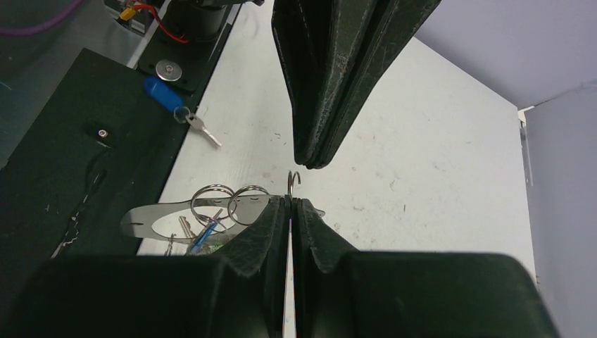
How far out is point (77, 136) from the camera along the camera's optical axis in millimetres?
306

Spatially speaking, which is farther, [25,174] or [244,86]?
[244,86]

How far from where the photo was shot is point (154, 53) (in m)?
0.37

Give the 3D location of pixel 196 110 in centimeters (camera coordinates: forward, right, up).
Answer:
(37.8, -12.4, 7.2)

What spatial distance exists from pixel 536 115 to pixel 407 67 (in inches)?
16.57

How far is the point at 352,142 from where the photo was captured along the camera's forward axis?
0.48 m

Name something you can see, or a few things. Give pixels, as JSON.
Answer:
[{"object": "keyring", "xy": [292, 178]}]

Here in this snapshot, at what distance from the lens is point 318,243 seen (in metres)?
0.09

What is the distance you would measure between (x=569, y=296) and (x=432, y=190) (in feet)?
1.18

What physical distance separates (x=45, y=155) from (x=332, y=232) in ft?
1.04

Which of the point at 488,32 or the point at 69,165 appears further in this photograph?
the point at 488,32

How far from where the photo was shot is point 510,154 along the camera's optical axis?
695 millimetres

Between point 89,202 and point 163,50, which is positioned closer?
point 89,202

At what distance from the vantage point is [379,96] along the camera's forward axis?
21.39 inches

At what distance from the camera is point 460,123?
0.64 metres

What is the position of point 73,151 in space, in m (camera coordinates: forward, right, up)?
(0.301, -0.222, 0.017)

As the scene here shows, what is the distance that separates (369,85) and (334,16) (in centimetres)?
2.9

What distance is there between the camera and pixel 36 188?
0.918ft
